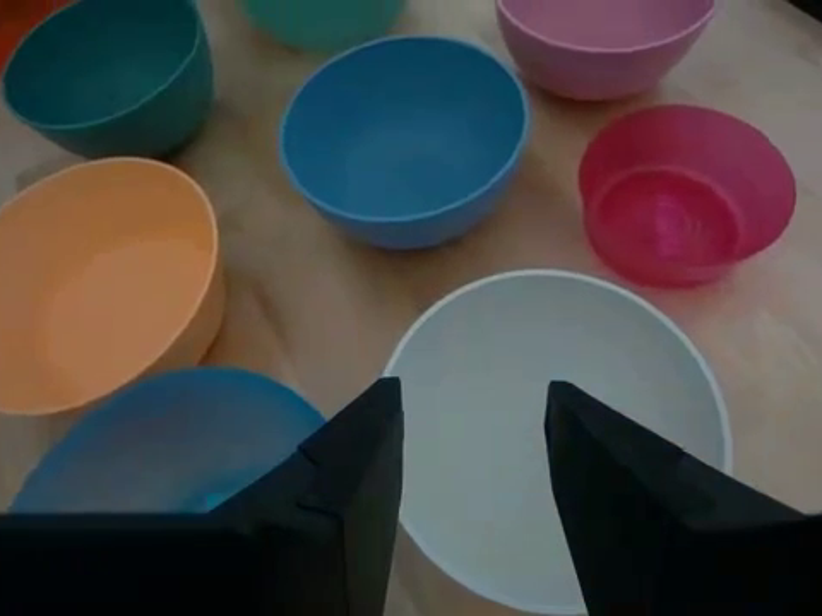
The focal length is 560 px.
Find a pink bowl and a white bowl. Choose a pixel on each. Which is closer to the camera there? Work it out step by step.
Pink bowl: pixel (596, 52), depth ≈ 34.0 cm
White bowl: pixel (533, 327), depth ≈ 28.9 cm
Depths: 28.9 < 34.0
Closer to the camera: white bowl
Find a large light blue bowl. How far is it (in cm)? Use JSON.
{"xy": [403, 136], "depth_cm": 39.8}
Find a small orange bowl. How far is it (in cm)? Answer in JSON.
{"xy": [83, 293], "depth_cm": 38.7}
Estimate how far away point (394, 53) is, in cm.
37.1
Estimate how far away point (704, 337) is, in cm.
32.7
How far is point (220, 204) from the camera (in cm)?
41.8
